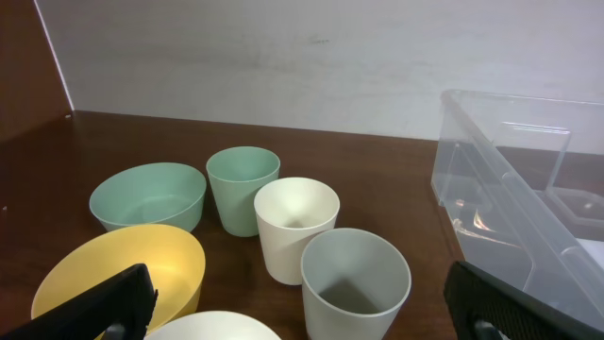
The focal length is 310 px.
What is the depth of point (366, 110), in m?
0.60
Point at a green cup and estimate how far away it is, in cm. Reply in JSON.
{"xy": [242, 168], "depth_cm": 37.2}
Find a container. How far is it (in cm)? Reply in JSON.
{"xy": [512, 192], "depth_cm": 21.0}
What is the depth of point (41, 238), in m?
0.34
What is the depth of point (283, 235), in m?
0.25
